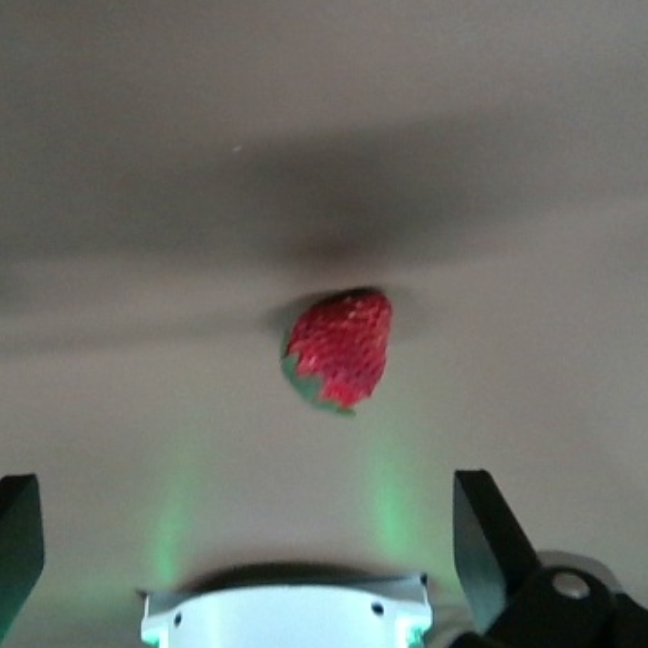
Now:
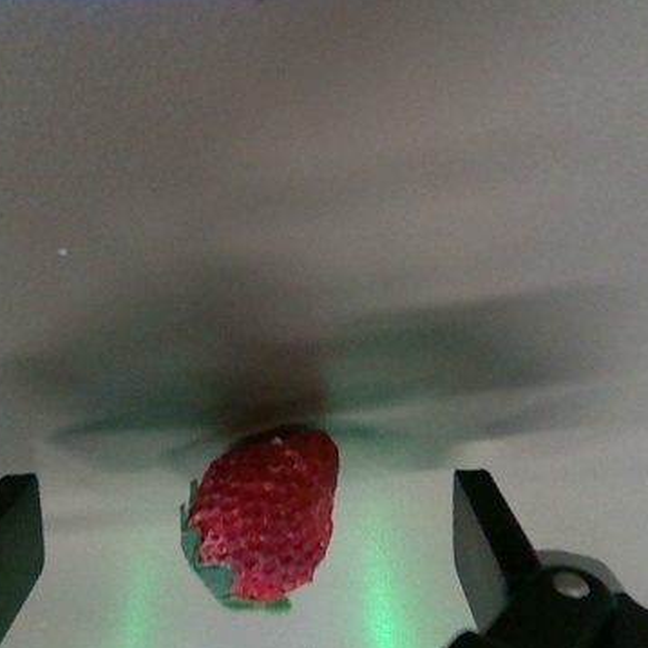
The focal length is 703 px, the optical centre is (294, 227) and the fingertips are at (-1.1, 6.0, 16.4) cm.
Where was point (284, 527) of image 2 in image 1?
[357, 351]
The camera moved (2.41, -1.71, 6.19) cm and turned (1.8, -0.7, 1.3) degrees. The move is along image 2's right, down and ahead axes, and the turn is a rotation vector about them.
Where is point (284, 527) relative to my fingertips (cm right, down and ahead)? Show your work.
In image 1: (357, 351)
Lens distortion: small
With the camera's turn undone = (357, 351) rotated by (-1.8, 0.7, -1.3) degrees = (369, 372)
Parallax in y = 372 − 527 = -155 px
Pixels from centre = 372 − 227 = 145 px
Depth = (focal length × move down − pixels from centre × move ahead) ÷ parallax = (703 × (-1.71) − 145 × 6.19) ÷ (-155) = (-1202.13 − 897.55) ÷ (-155) = -2099.68 ÷ (-155) = 13.5 cm
Right of the camera = (x − centre x) × depth ÷ focal length = (284 − 294) × 13.5 ÷ 703 = -0.2 cm
Down from the camera = (y − centre y) × depth ÷ focal length = (527 − 227) × 13.5 ÷ 703 = 5.8 cm
Offset = (right, down, depth) − fingertips = (-0.2, 5.8, 13.5) − (-1.1, 6.0, 16.4) = (0.9, -0.2, -2.9) cm
Between the fingers? maybe
